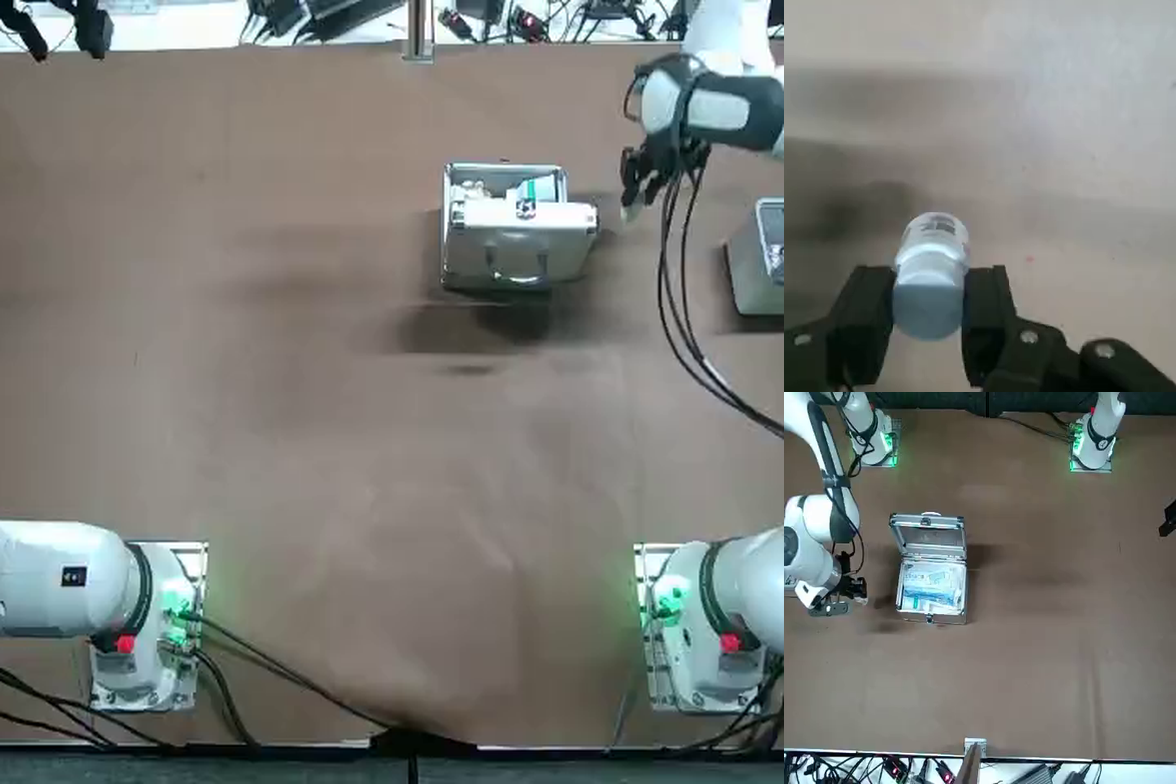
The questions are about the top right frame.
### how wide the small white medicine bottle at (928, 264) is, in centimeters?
2.1 centimeters

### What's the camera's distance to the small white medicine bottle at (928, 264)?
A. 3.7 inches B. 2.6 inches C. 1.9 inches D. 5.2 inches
D.

